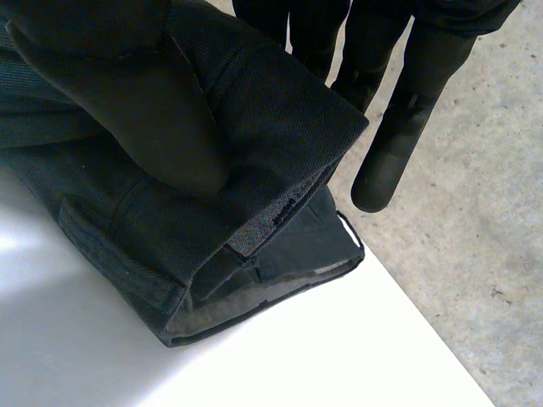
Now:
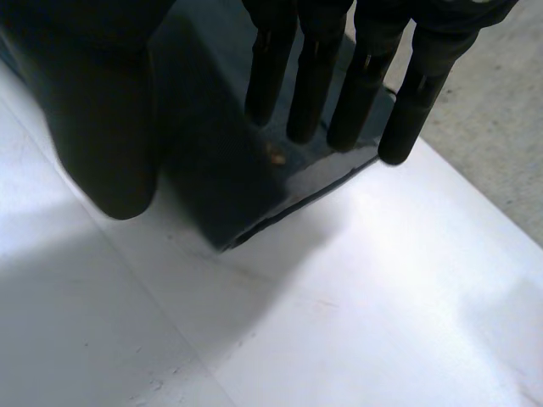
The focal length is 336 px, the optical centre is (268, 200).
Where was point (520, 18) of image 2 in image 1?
[452, 146]
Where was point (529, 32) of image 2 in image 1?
[459, 160]
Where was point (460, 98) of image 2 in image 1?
[398, 206]
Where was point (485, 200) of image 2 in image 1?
[415, 311]
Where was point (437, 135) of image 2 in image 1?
[375, 237]
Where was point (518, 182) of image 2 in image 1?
[446, 297]
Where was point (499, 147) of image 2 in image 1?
[430, 260]
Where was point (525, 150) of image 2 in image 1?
[453, 266]
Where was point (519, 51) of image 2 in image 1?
[451, 174]
